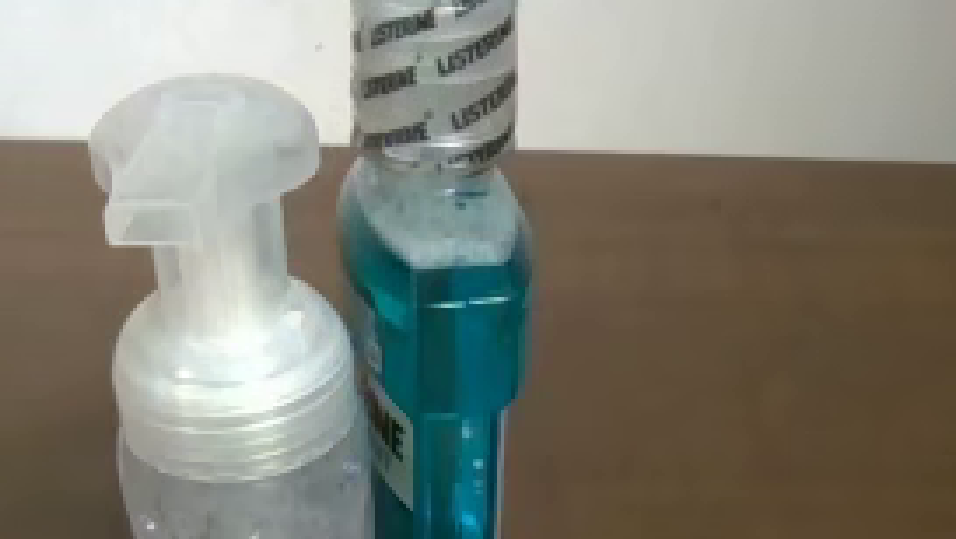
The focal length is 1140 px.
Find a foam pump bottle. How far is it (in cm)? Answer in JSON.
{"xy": [236, 393], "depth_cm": 18.2}
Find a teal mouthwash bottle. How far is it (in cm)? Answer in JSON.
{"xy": [432, 208], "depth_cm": 21.5}
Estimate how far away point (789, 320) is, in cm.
46.4
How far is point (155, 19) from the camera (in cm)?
56.5
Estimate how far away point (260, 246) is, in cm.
17.7
